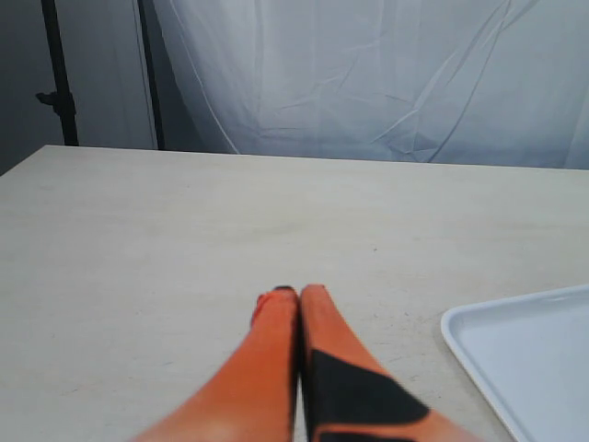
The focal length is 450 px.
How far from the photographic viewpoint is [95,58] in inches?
40.21

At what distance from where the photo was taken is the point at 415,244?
49.8cm

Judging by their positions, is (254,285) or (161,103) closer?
(254,285)

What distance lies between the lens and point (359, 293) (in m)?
0.424

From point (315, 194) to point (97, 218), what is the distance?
10.38 inches

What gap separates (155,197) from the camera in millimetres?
568

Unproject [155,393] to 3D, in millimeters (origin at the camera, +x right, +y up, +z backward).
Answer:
(-98, -137, -325)

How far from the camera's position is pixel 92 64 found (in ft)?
3.373

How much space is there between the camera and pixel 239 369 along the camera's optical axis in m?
0.078

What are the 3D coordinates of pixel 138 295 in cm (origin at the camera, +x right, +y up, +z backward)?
(-14.0, -8.6, -41.4)

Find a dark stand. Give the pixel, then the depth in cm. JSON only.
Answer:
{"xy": [62, 98], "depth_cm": 72.2}

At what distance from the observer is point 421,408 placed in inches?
2.63

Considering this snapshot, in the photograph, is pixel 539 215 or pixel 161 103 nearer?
pixel 539 215

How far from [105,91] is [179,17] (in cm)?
44.5

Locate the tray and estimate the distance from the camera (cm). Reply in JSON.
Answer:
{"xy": [520, 354], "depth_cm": 36.8}

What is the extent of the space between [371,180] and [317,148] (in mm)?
156

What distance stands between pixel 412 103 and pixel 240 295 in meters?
0.451

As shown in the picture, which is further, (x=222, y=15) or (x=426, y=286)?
(x=222, y=15)

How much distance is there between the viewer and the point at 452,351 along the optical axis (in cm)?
36.7
